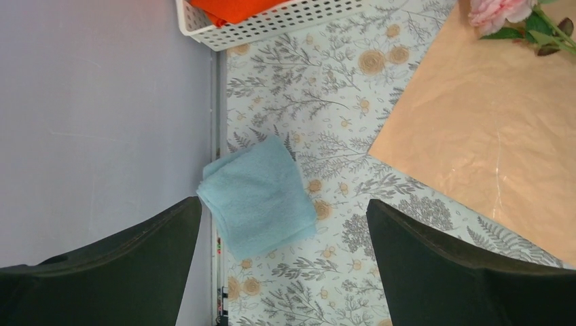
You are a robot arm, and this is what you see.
[request] After a horizontal flip of this frame, like a selfie preview, where would the paper located at [477, 136] appear: left or right?
[reply] left
[request] If a tool sits on the left side of the bouquet located at [513, 20] in the camera's view and pushes it sideways, will the bouquet located at [513, 20] move away from the gripper?
[reply] yes
[request] Is the bouquet located at [513, 20] lost if only the left half of the frame is kept?
[reply] yes
